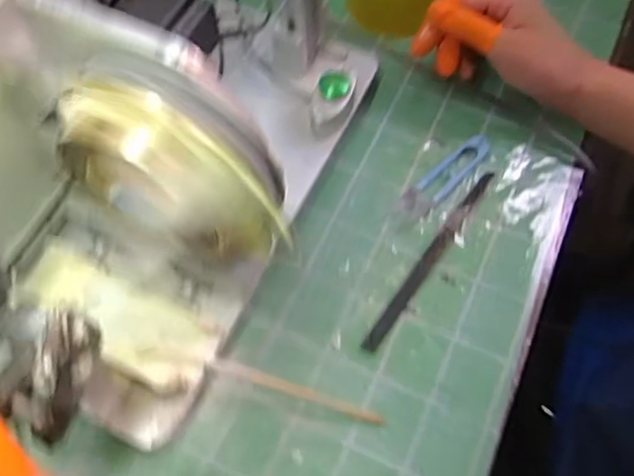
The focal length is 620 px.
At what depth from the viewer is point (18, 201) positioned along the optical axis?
42.9 centimetres

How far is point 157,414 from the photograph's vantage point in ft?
1.29

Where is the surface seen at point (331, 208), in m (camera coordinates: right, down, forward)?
(0.011, -0.022, 0.477)

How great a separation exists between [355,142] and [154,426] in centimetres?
26.6

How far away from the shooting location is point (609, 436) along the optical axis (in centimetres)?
45.3

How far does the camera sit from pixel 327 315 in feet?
1.46

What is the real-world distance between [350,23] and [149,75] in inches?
12.97

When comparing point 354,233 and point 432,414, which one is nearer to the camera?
point 432,414

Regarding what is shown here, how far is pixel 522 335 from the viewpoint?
0.44 m

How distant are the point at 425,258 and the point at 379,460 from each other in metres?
0.15

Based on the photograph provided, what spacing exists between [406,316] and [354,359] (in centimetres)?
4.9

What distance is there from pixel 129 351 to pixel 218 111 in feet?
0.62

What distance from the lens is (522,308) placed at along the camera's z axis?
0.45m

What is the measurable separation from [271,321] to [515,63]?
0.880 feet

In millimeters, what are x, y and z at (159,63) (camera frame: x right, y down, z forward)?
(-70, -77, 278)

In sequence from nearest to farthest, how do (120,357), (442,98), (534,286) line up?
1. (120,357)
2. (534,286)
3. (442,98)

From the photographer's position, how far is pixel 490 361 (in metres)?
0.43

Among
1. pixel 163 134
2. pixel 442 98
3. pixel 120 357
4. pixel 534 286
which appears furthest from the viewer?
pixel 442 98

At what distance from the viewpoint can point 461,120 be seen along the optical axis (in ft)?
1.69

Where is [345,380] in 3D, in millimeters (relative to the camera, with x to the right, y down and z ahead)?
(19, 96, 420)

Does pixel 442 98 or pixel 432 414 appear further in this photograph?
pixel 442 98

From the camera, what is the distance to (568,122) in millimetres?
503

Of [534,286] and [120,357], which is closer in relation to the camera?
[120,357]
